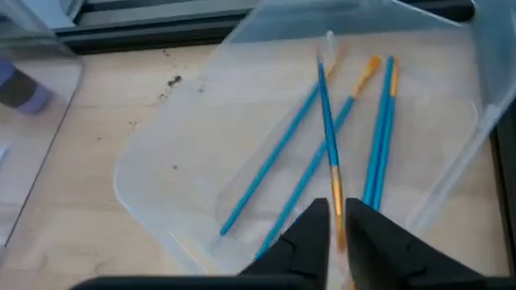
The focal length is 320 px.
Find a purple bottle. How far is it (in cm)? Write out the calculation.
Pixel: (14, 89)
Endpoints: (4, 104), (20, 72)
Size in the image = √((20 - 4)² + (104 - 72)²) = 36 px
True size ≈ 3.3 cm
Depth = focal length × true size / size in the image = 320 × 3.3 / 36 = 29.3 cm
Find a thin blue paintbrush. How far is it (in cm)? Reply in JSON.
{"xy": [304, 109], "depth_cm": 24.1}
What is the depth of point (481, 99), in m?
0.21
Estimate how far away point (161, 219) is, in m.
0.24
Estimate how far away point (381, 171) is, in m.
0.21
